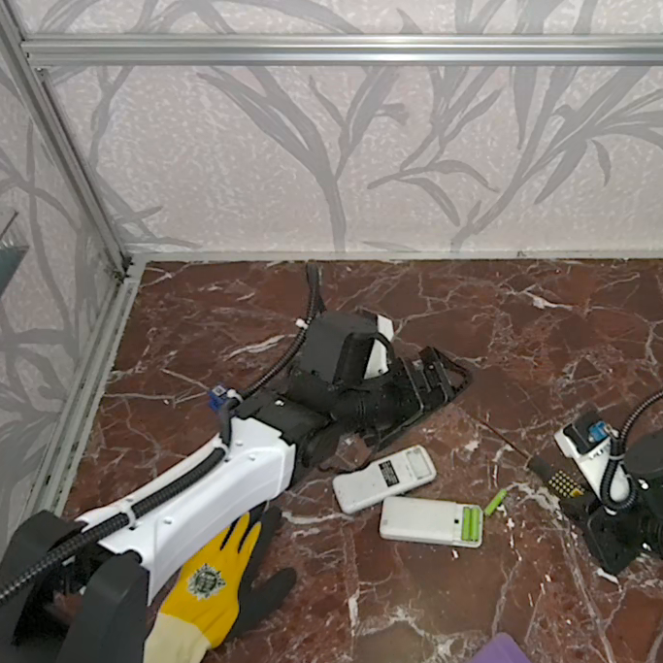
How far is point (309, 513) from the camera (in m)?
0.944
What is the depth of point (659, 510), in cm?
59.0
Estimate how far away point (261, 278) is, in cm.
122.9
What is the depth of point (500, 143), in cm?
112.3
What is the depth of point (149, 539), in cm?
47.4
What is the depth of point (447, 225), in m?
1.248
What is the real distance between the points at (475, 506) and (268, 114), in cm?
64.6
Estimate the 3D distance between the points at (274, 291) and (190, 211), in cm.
19.7
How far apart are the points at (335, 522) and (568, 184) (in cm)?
65.4
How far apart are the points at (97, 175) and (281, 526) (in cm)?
64.4
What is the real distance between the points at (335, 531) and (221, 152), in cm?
61.0
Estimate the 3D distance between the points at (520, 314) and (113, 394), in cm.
64.7
